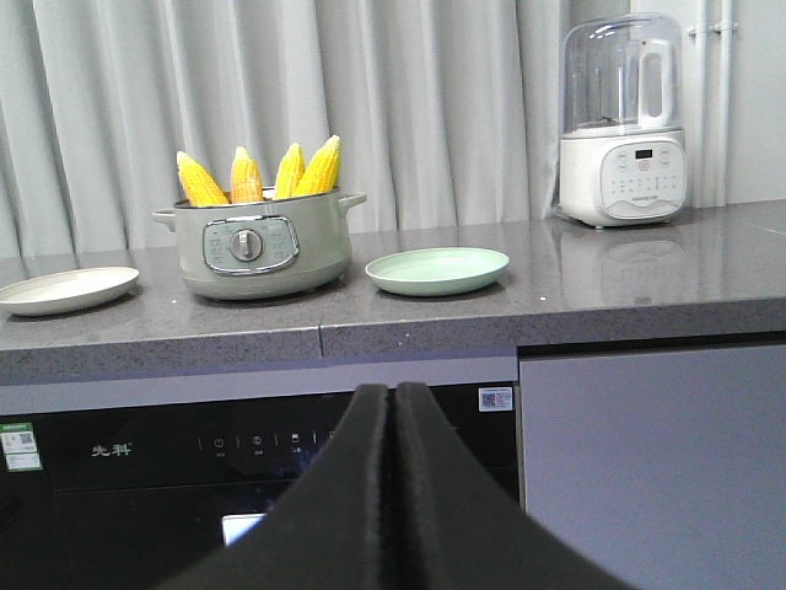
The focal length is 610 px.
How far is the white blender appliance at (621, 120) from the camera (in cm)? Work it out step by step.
True size ≈ 22.6 cm
Endpoints: (561, 120), (679, 120)
Apparent size = 679 - 561 = 118 px
Depth = focal length * true size / apparent size = 610 * 22.6 / 118 = 116.8 cm
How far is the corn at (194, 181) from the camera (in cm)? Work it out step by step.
True size ≈ 4.3 cm
Endpoints: (183, 188), (209, 173)
Apparent size = sqrt((209 - 183)^2 + (188 - 173)^2) = 30 px
Depth = focal length * true size / apparent size = 610 * 4.3 / 30 = 87.4 cm
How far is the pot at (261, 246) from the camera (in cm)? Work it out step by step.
True size ≈ 23.6 cm
Endpoints: (178, 253), (349, 239)
Apparent size = sqrt((349 - 178)^2 + (253 - 239)^2) = 172 px
Depth = focal length * true size / apparent size = 610 * 23.6 / 172 = 83.7 cm
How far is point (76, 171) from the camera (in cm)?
132.7
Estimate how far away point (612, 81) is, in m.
1.141
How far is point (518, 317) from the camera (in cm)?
71.7
